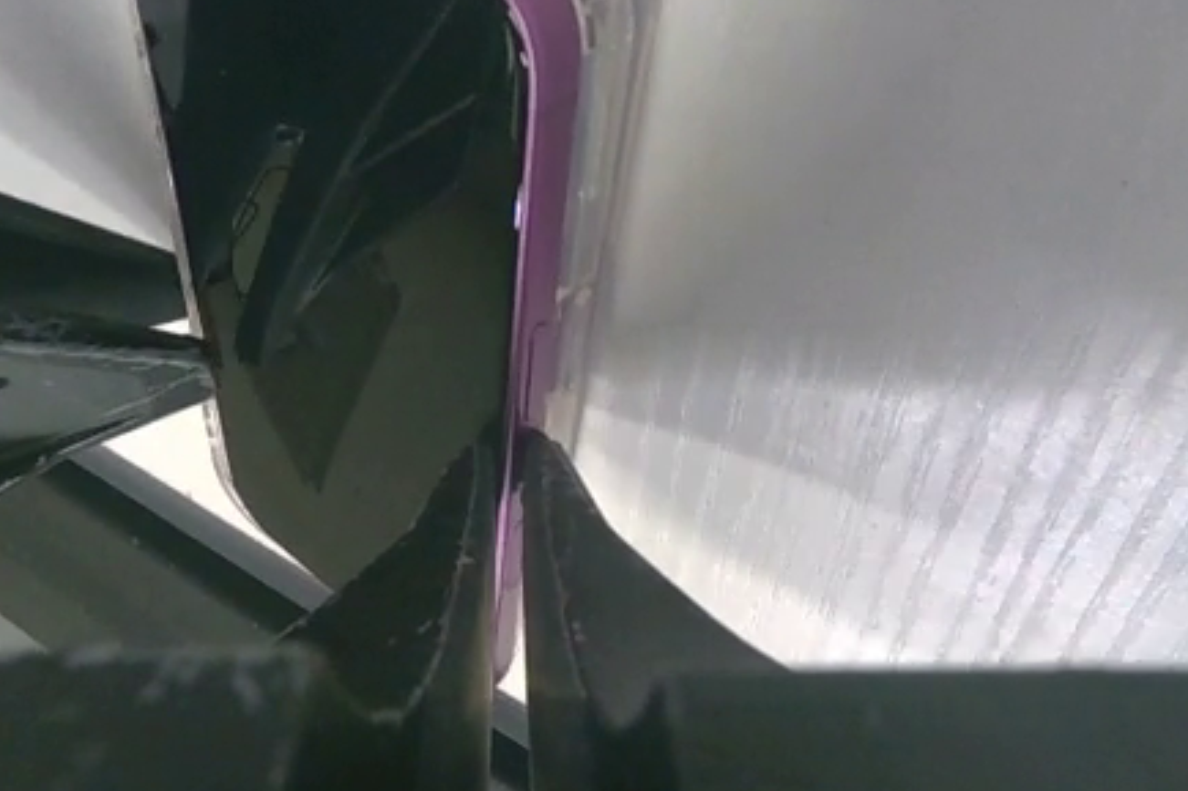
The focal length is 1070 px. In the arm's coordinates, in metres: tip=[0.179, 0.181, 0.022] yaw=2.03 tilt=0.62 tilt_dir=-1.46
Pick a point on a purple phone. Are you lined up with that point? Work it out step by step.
Purple phone: pixel (362, 36)
Where the gripper would land if it went straight down: (566, 403)
Offset right in the picture ≈ -0.021 m
Offset up in the picture ≈ 0.057 m
Picture right, in the arm's axes = (cos(yaw), sin(yaw)) = (cos(2.03), sin(2.03)) = (-0.443, 0.896)
Picture up, in the arm's axes = (-sin(yaw), cos(yaw)) = (-0.896, -0.443)
Move = offset right * picture right + offset up * picture up = -0.021 * (-0.443, 0.896) + 0.057 * (-0.896, -0.443) = (-0.042, -0.044) m
Goal = tip + move = (0.179, 0.181) + (-0.042, -0.044) = (0.137, 0.137) m
Distance to move = sqrt((-0.042)^2 + (-0.044)^2) = 0.061 m
Lined up (within 0.02 m)? 0.061 >= 0.02, so no
